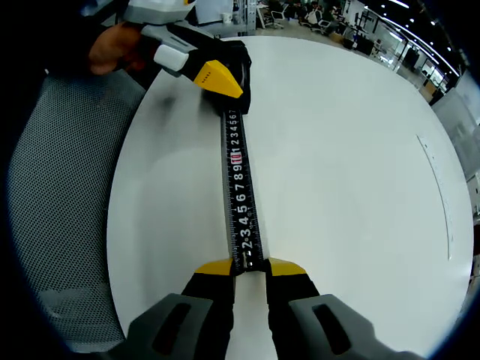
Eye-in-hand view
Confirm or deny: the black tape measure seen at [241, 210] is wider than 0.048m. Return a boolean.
false

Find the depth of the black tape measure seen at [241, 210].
Seen from the camera, the black tape measure seen at [241, 210] lies at a depth of 4.9in.

